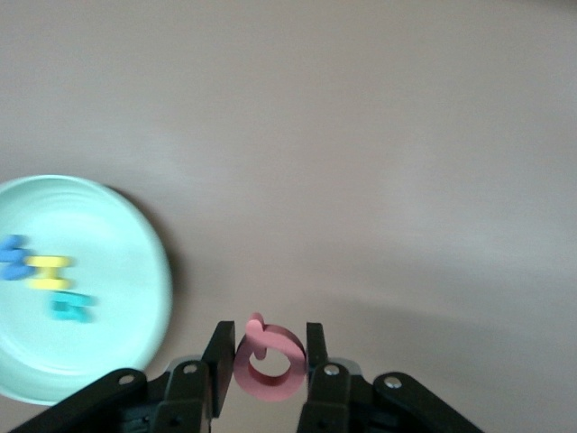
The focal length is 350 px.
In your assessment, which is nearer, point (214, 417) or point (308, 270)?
point (214, 417)

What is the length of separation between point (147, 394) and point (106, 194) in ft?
0.742

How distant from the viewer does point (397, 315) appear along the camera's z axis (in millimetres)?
318

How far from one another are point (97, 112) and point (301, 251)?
8.96 inches

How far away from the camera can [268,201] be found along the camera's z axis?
1.045 feet

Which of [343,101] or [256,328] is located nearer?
[256,328]

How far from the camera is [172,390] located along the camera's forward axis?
10.2 cm

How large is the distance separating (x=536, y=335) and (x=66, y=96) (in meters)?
0.485

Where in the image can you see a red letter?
(268, 363)

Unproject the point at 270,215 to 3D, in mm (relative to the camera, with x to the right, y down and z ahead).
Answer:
(-19, -5, 319)

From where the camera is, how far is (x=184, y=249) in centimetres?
32.0

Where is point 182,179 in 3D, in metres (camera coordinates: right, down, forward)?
(-0.100, -0.037, 0.320)

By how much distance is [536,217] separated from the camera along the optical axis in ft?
1.030

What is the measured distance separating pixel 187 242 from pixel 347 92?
20.0cm

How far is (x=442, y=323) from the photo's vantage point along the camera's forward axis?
1.040ft

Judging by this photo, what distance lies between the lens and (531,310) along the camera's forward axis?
315 millimetres

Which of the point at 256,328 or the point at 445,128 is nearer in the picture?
the point at 256,328

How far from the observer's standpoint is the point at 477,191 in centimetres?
31.5
